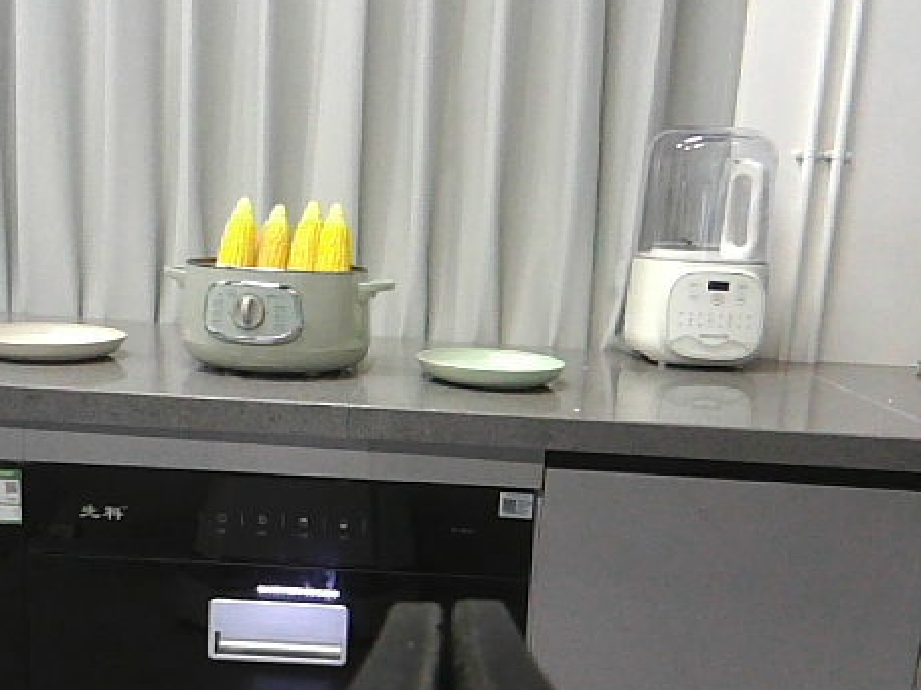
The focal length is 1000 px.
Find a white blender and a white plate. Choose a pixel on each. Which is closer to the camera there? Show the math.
White blender: at (697, 286), depth ≈ 151.9 cm
White plate: at (9, 340), depth ≈ 130.9 cm
Comparison: 130.9 < 151.9
Closer to the camera: white plate
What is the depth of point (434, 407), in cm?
113.7
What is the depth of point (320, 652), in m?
1.165
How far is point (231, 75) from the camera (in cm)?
167.2
